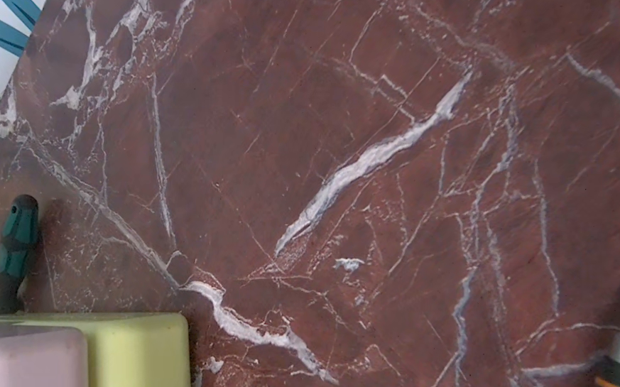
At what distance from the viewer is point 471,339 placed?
230 mm

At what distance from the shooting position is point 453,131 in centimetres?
24.7

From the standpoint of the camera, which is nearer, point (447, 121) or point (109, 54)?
point (447, 121)

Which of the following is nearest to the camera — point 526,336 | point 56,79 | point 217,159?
point 526,336

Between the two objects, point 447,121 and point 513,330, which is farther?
point 447,121

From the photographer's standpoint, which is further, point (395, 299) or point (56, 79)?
point (56, 79)

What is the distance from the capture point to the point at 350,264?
259 mm

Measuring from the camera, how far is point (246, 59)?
0.305 metres

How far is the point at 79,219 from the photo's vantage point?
0.362 metres

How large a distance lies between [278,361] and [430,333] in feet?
0.280

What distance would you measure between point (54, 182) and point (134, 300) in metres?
0.135

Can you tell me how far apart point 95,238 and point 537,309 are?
0.293m

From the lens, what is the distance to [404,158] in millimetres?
255

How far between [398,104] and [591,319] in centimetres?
12.2

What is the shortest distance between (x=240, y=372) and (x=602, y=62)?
0.741ft

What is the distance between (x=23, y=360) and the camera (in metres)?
0.178

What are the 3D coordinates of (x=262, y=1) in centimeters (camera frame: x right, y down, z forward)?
(-3.2, -11.0, 30.5)

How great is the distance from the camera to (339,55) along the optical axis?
0.278 m

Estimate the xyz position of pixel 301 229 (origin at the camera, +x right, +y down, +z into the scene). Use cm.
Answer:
(-0.7, 2.0, 27.4)

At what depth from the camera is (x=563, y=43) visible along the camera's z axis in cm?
23.2

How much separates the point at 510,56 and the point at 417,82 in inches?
1.60

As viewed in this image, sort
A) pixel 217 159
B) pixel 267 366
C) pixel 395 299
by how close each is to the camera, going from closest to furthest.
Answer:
pixel 395 299 < pixel 267 366 < pixel 217 159

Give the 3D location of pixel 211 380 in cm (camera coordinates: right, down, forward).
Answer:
(-6.3, 11.0, 28.8)
